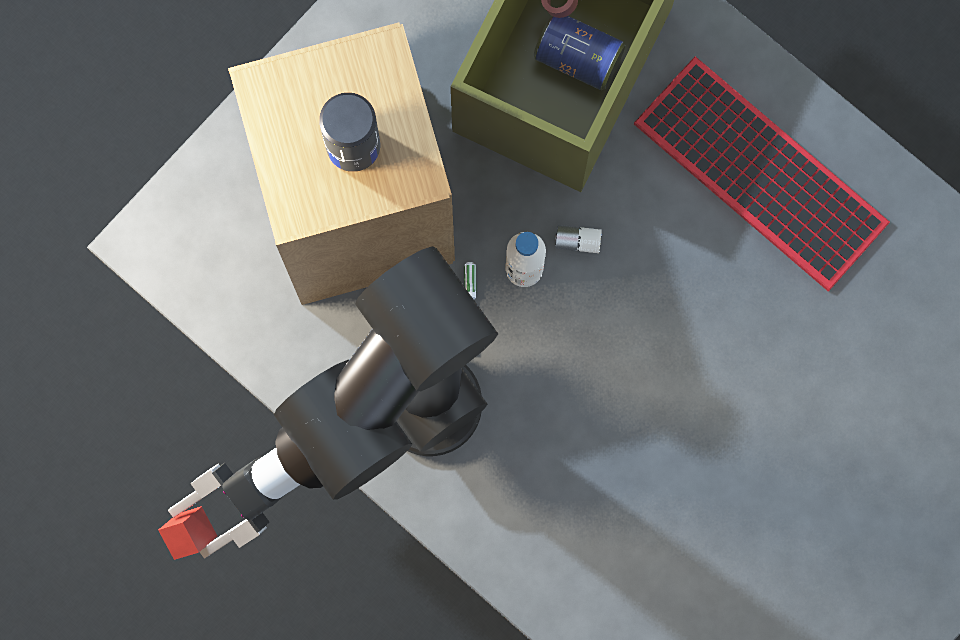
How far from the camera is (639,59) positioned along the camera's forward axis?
113.68 inches

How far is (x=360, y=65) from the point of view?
2.628 m

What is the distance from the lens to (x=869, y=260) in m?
2.977

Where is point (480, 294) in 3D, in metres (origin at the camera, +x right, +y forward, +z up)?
(0.001, 2.968, 0.035)

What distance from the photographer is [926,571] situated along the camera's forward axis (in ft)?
9.514

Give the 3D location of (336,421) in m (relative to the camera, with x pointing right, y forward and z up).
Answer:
(-0.158, 2.362, -0.112)

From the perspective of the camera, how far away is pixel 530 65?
3.024m

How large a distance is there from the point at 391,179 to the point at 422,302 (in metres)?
0.355

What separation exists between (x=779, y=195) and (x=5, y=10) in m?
1.669

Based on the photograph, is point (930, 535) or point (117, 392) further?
point (117, 392)

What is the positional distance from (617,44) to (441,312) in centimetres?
80.7

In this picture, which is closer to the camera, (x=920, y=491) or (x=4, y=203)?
(x=920, y=491)

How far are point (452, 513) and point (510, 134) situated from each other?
51.8 cm

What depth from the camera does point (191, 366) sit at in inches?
151.12

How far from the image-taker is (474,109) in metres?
2.845

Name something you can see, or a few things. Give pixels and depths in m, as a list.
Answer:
- battery (578, 239): 2.949 m
- cube (188, 533): 2.556 m

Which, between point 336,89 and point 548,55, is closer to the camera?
point 336,89

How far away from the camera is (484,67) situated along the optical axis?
292.8cm
